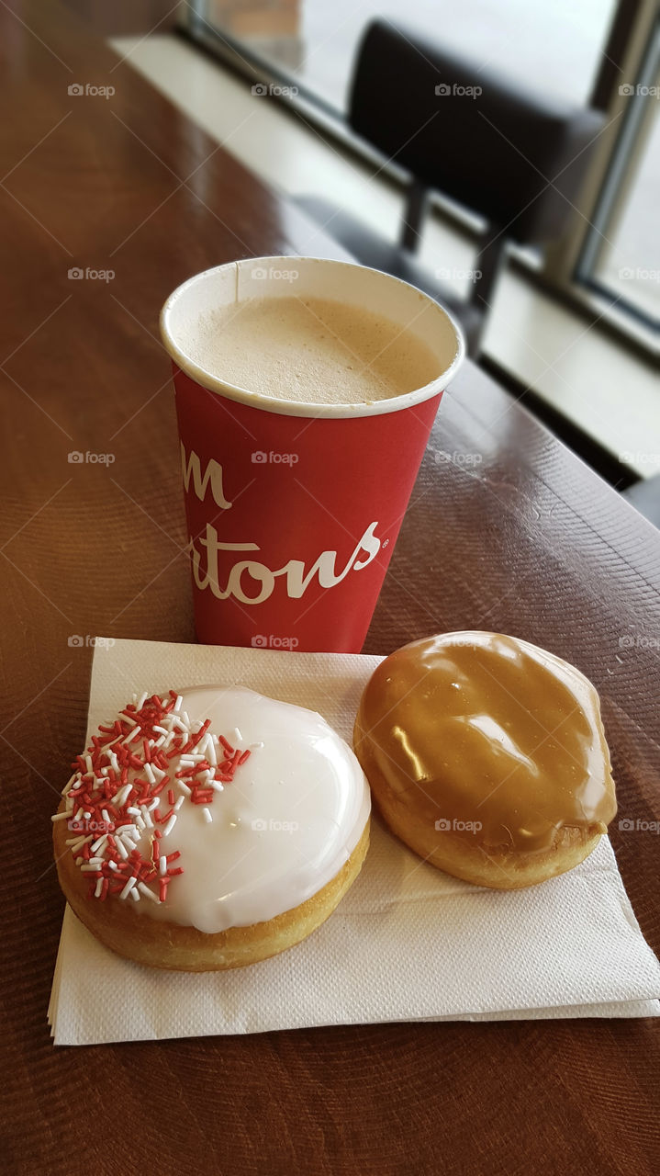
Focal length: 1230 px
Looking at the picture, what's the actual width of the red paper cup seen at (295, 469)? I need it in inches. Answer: 2.9 in
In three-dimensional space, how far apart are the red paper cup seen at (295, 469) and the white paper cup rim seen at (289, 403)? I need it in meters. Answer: 0.025 m
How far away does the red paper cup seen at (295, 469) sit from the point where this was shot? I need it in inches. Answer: 14.4 in
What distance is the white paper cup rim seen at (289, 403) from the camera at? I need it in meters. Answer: 0.348 m
